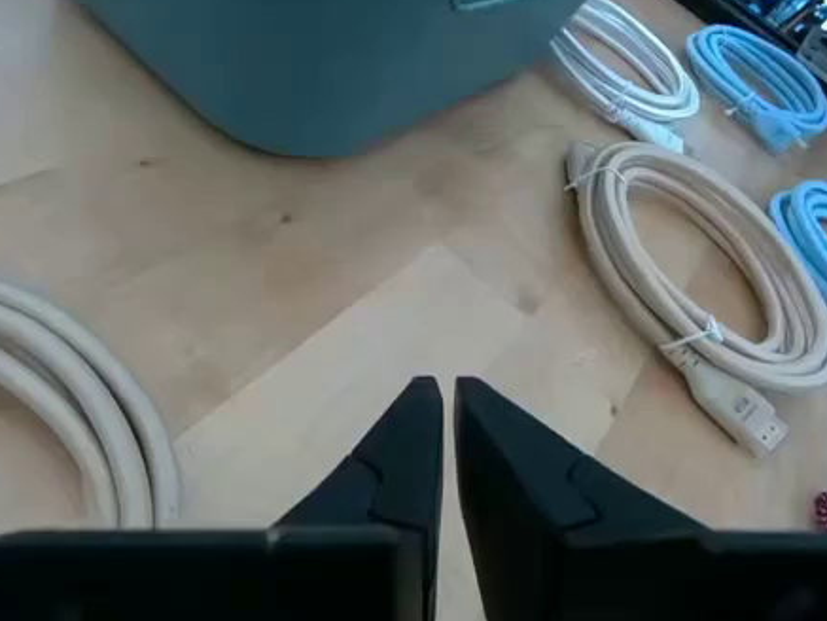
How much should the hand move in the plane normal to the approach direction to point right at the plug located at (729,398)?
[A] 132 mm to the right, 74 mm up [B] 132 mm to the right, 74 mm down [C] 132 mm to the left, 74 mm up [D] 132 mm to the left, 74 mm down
B
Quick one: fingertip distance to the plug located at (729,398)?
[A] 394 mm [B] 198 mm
B
